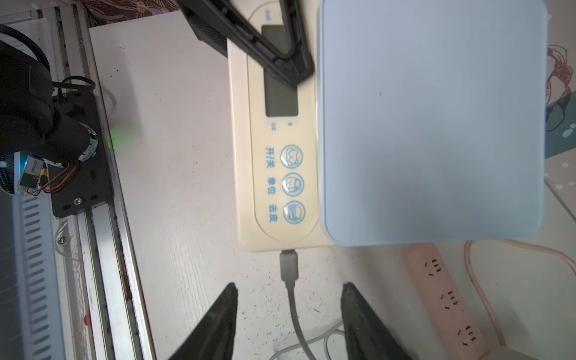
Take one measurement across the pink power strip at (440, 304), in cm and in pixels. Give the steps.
True size ≈ 5.0 cm
Edge pixels: (428, 311), (461, 294)
Size in pixels = √((461 - 428)² + (311 - 294)²) = 37 px
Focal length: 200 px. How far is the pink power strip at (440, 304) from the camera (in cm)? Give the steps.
Depth = focal length × true size / size in pixels = 200 × 5.0 / 37 = 27.0 cm
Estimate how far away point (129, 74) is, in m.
0.376
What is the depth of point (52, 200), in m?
0.286
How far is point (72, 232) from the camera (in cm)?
28.4
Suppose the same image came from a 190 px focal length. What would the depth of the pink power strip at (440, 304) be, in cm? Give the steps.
Depth = focal length × true size / size in pixels = 190 × 5.0 / 37 = 25.7 cm
